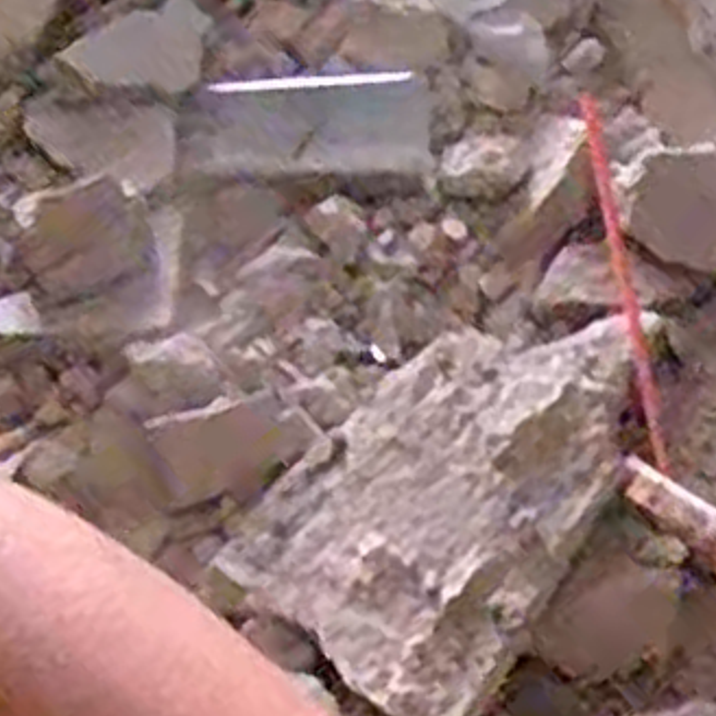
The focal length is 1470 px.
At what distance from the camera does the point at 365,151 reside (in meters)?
0.932

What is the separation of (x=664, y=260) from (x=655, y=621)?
0.216 m

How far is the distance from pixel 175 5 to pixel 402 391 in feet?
1.253

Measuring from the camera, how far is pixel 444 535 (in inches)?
27.87

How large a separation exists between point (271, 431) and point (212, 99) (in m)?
0.249

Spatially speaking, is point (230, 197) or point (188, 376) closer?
point (188, 376)

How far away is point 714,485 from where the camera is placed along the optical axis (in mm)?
767

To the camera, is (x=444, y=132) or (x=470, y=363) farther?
(x=444, y=132)

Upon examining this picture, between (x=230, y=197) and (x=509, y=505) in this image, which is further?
(x=230, y=197)

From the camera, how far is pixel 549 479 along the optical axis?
703mm

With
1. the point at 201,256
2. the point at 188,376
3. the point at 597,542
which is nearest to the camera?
the point at 597,542

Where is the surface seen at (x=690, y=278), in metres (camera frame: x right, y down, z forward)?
(0.187, -0.045, 0.813)

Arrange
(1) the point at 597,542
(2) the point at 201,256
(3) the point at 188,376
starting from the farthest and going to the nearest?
(2) the point at 201,256, (3) the point at 188,376, (1) the point at 597,542

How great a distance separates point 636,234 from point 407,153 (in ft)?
0.565

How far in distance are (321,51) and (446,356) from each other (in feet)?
0.992

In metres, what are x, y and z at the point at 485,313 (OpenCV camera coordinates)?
(0.074, -0.026, 0.845)

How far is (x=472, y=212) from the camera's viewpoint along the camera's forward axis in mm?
869

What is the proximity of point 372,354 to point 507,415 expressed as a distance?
0.111 meters

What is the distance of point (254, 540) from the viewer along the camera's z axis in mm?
744

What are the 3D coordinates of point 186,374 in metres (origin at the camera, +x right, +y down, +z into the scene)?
(-0.092, 0.008, 0.793)

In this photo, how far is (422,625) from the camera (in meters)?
0.690

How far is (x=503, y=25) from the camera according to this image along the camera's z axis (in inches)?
36.65

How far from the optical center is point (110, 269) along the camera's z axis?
82.2 centimetres
